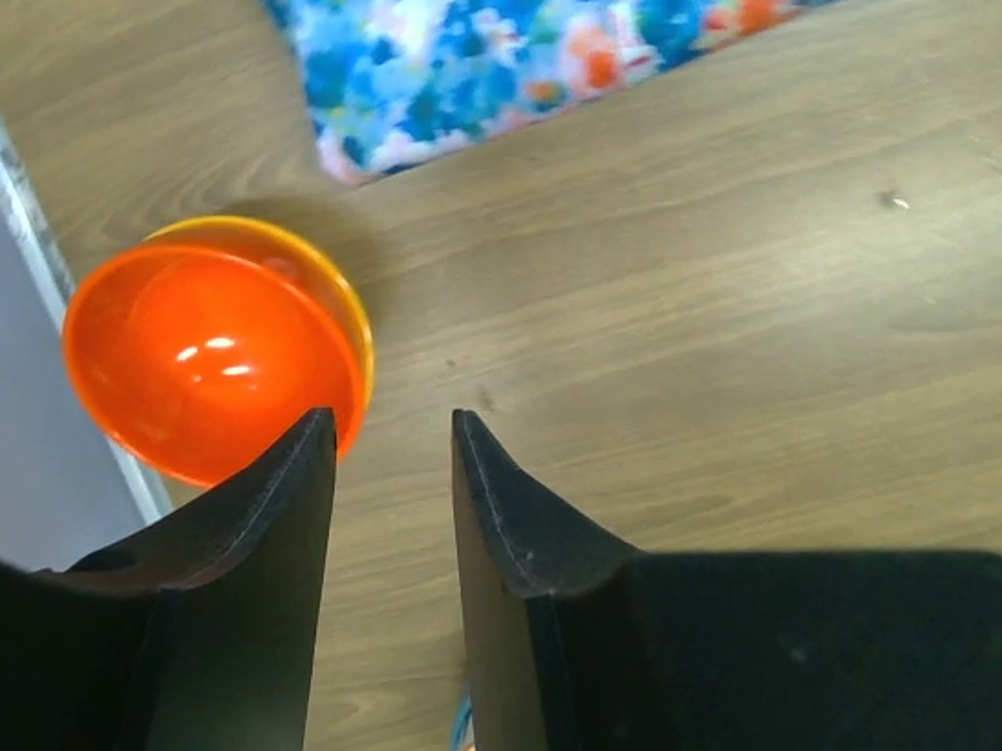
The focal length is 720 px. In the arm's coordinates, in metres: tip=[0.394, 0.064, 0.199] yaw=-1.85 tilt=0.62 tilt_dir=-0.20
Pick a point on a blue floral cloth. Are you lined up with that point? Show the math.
Blue floral cloth: pixel (600, 13)
Where the gripper would land if lowered straight down: (432, 272)
Gap right in the image ≈ 0.062 m
Gap up in the image ≈ 0.100 m
Image right, in the arm's axes = (cos(yaw), sin(yaw)) = (cos(-1.85), sin(-1.85)) = (-0.276, -0.961)
Image up, in the arm's axes = (-sin(yaw), cos(yaw)) = (0.961, -0.276)
Move = gap right * image right + gap up * image up = 0.062 * (-0.276, -0.961) + 0.100 * (0.961, -0.276) = (0.079, -0.087) m
Target = tip + move = (0.394, 0.064) + (0.079, -0.087) = (0.473, -0.023) m
Distance to move = sqrt(0.079^2 + (-0.087)^2) = 0.118 m
Lined up (within 0.02 m)? 0.118 >= 0.02, so no
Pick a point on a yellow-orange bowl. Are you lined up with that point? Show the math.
Yellow-orange bowl: pixel (350, 296)
Where the gripper would land if lowered straight down: (432, 272)
Gap right in the image ≈ -0.029 m
Gap up in the image ≈ -0.001 m
Image right, in the arm's axes = (cos(yaw), sin(yaw)) = (cos(-1.85), sin(-1.85)) = (-0.276, -0.961)
Image up, in the arm's axes = (-sin(yaw), cos(yaw)) = (0.961, -0.276)
Move = gap right * image right + gap up * image up = -0.029 * (-0.276, -0.961) + (-0.001) * (0.961, -0.276) = (0.007, 0.028) m
Target = tip + move = (0.394, 0.064) + (0.007, 0.028) = (0.401, 0.092) m
Distance to move = sqrt(0.007^2 + 0.028^2) = 0.029 m
Lined up (within 0.02 m)? 0.029 >= 0.02, so no
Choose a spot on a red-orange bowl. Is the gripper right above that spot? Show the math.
Red-orange bowl: pixel (198, 360)
Where the gripper would land if lowered straight down: (432, 272)
Gap right in the image ≈ -0.087 m
Gap up in the image ≈ -0.024 m
Image right, in the arm's axes = (cos(yaw), sin(yaw)) = (cos(-1.85), sin(-1.85)) = (-0.276, -0.961)
Image up, in the arm's axes = (-sin(yaw), cos(yaw)) = (0.961, -0.276)
Move = gap right * image right + gap up * image up = -0.087 * (-0.276, -0.961) + (-0.024) * (0.961, -0.276) = (0.001, 0.090) m
Target = tip + move = (0.394, 0.064) + (0.001, 0.090) = (0.395, 0.154) m
Distance to move = sqrt(0.001^2 + 0.090^2) = 0.090 m
Lined up (within 0.02 m)? 0.090 >= 0.02, so no
